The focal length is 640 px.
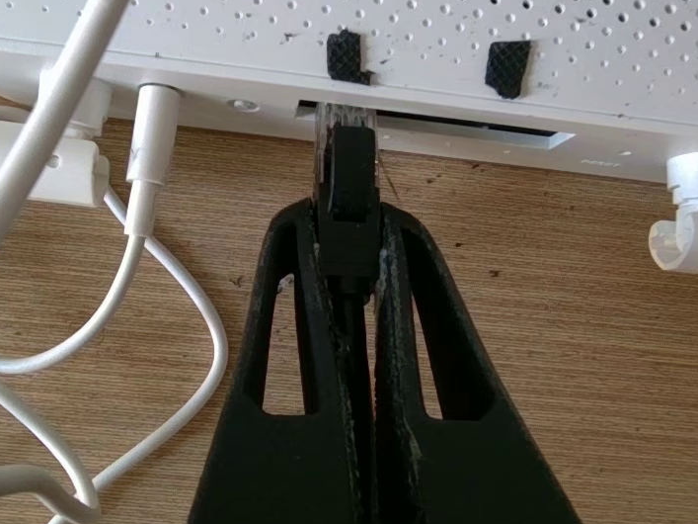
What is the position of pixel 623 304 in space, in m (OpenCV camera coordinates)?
(0.075, 0.012, 0.184)

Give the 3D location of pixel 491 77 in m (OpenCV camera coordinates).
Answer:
(0.030, -0.039, 0.138)

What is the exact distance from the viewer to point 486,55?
13.9 cm

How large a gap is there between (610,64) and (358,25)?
0.055 metres

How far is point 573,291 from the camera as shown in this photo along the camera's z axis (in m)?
0.182

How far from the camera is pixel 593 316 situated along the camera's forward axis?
182 mm

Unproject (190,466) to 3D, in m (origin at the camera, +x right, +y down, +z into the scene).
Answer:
(-0.042, 0.053, 0.164)

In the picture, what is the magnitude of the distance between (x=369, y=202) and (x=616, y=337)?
0.317ft

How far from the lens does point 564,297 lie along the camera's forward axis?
18.2cm

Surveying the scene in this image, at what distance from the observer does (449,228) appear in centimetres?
17.9

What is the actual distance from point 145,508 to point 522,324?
111 millimetres

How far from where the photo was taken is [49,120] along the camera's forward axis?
63mm

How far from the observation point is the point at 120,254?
0.544ft

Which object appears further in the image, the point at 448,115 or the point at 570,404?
the point at 570,404

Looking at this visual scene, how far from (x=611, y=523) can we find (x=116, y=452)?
133 millimetres

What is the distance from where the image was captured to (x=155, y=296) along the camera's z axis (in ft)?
0.546

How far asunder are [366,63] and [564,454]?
11.6cm

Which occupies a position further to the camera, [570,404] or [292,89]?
[570,404]

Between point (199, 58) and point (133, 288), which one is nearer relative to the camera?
point (199, 58)

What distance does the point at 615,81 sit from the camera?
14.3cm

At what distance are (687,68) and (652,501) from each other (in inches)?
4.41
